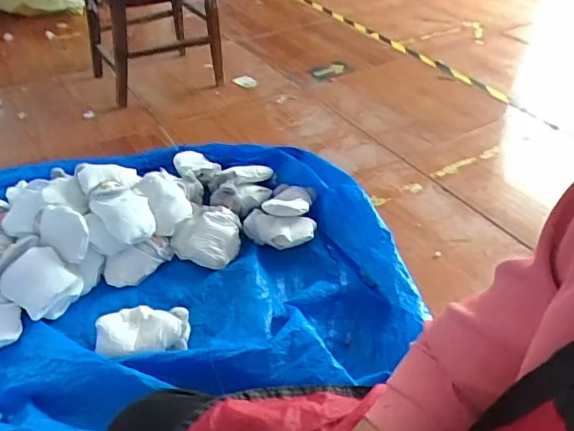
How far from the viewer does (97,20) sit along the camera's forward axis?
5.273 feet

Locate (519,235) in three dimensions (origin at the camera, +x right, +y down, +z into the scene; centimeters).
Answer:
(57.1, 4.9, 121.8)

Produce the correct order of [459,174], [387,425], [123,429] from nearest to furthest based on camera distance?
[387,425] → [123,429] → [459,174]

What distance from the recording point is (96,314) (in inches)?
41.82

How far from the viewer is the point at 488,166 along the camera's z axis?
156.7 cm

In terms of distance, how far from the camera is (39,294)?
1016mm

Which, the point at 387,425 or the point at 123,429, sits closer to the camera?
the point at 387,425

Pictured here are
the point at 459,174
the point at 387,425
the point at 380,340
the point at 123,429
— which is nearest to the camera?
the point at 387,425

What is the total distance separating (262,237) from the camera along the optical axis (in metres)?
1.22

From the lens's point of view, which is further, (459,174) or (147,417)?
(459,174)

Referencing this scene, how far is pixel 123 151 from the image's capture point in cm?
161.1

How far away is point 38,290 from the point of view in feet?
3.33

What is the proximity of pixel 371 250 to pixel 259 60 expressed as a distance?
1066mm

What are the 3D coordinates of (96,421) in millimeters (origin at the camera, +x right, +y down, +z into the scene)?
(-330, 358, 859)

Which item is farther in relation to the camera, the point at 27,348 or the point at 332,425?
the point at 27,348

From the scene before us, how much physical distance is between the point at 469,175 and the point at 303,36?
0.93 m

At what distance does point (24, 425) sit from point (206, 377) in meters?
0.30

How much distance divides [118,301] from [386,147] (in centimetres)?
95.0

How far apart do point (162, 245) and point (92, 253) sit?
156 millimetres

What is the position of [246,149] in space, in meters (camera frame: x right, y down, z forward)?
(-0.114, -0.186, 1.409)

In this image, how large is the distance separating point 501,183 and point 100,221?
1.14m

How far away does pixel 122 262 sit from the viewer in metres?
1.13

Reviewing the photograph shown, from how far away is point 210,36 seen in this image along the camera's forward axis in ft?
5.62
